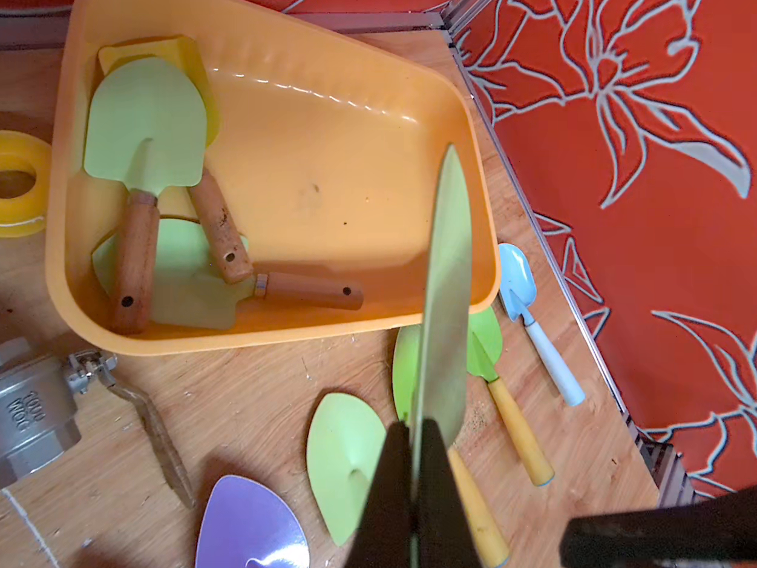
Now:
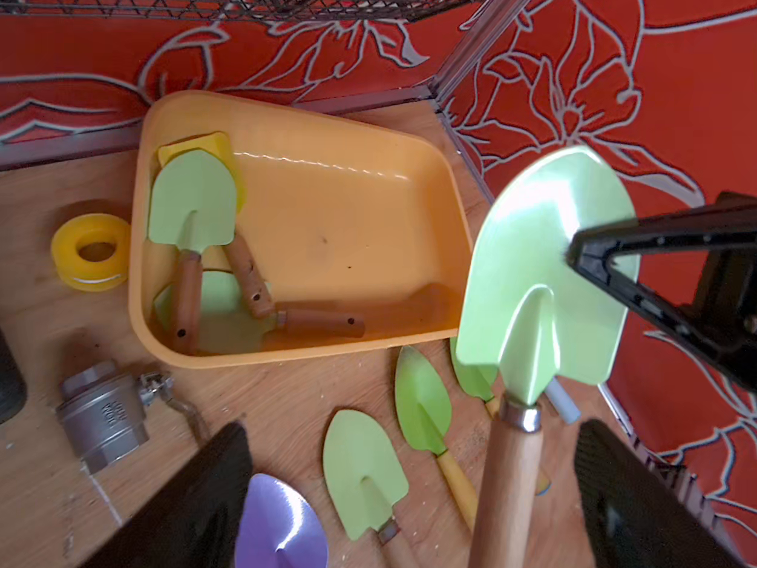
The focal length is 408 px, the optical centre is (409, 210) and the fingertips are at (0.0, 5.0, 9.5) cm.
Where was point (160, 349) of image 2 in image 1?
[91, 329]
